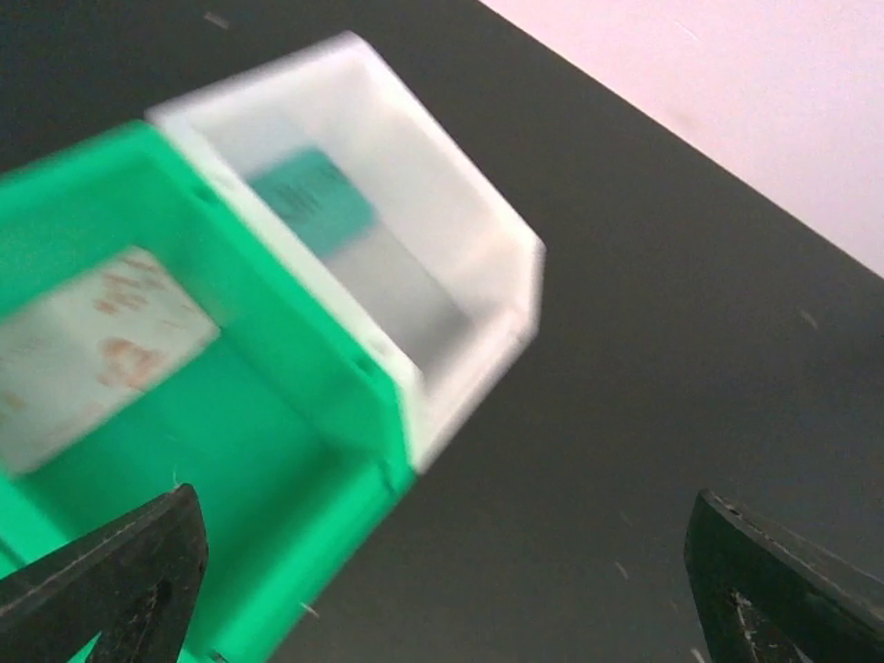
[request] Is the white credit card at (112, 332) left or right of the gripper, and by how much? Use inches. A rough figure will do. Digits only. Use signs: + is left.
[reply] 6
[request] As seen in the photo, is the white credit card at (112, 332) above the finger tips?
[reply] yes
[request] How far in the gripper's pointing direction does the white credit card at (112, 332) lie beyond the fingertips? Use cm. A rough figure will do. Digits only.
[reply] 14
